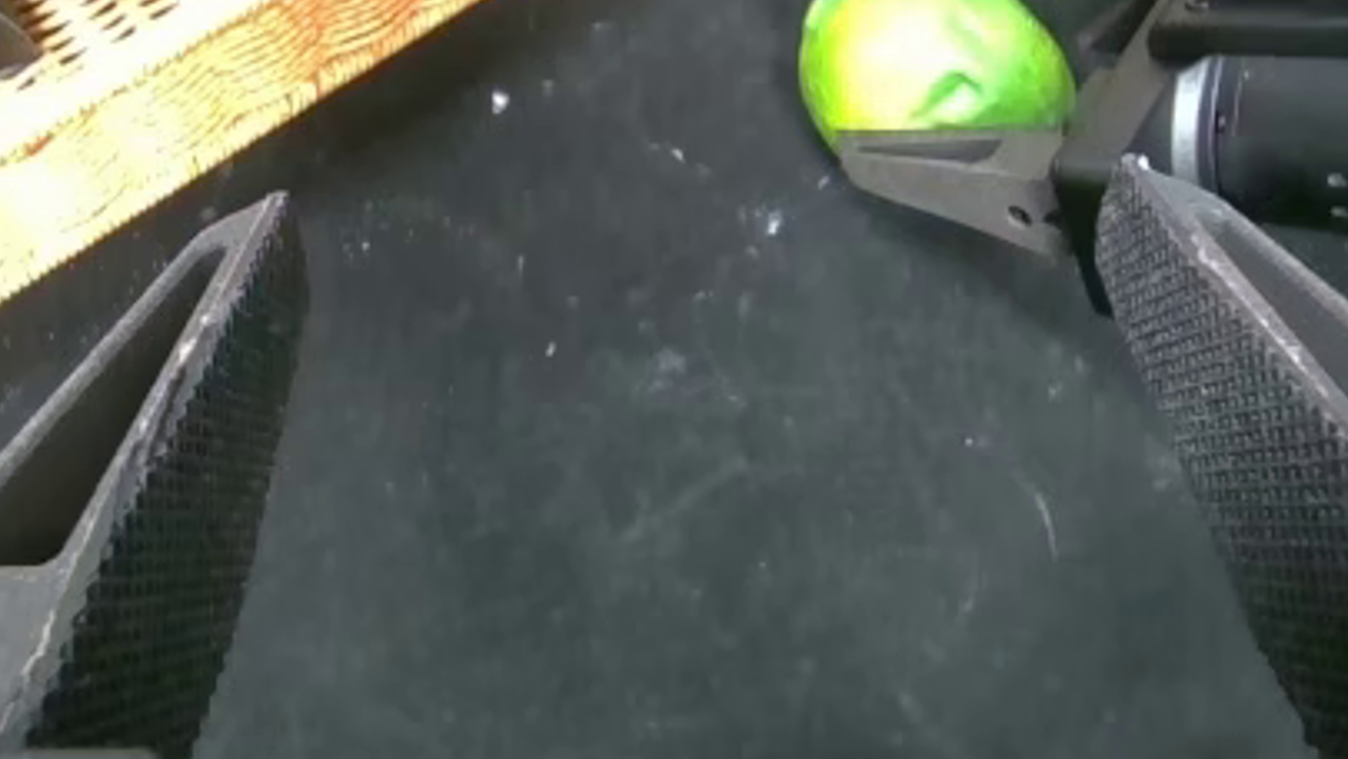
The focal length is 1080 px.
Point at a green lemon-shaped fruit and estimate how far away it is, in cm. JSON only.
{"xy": [926, 54], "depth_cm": 28.7}
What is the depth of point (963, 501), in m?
0.306
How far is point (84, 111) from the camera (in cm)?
24.7
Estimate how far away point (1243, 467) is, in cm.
9.6
